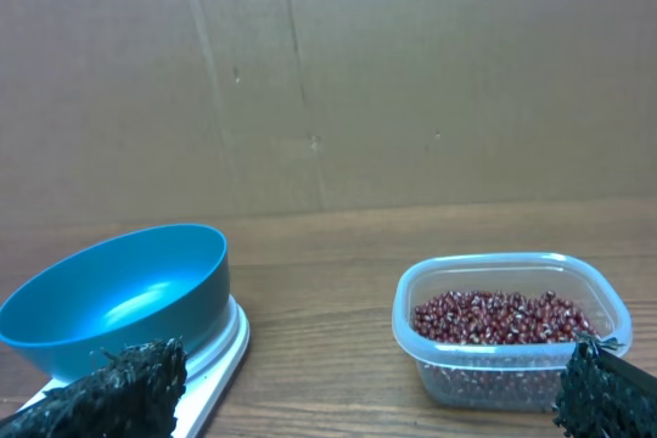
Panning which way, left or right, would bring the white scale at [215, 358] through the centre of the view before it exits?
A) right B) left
B)
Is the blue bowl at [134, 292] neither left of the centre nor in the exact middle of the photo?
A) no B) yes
A)
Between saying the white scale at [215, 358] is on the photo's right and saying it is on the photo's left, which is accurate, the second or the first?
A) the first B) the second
B)
